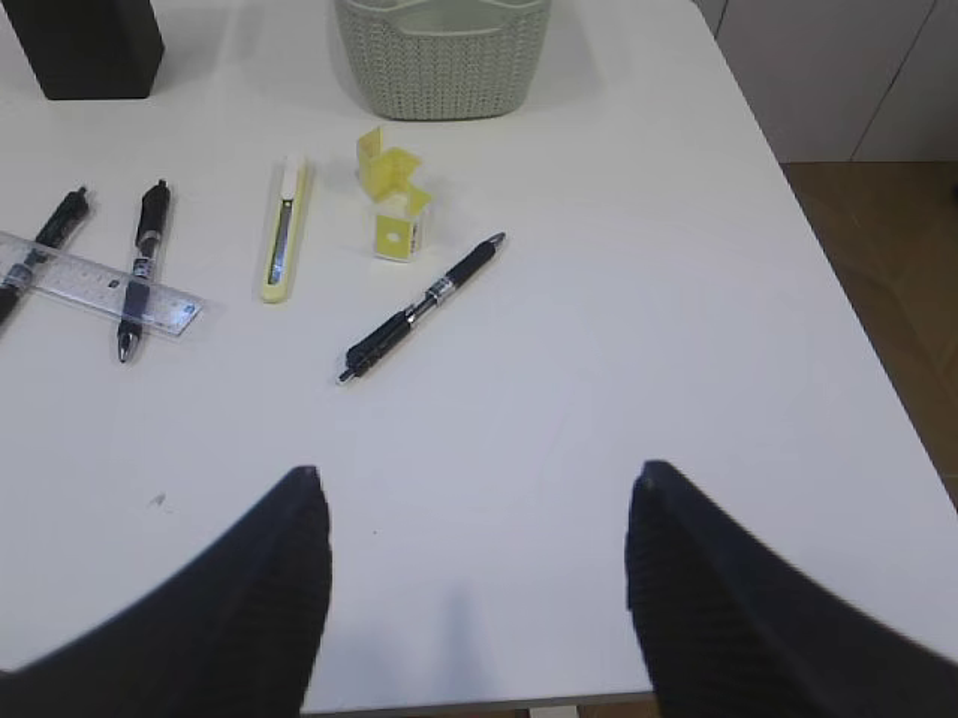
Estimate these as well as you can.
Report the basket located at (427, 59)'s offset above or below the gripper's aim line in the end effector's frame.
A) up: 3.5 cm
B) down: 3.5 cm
A) up: 3.5 cm

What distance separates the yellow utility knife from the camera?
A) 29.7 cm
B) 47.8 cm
B) 47.8 cm

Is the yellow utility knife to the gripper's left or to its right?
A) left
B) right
A) left

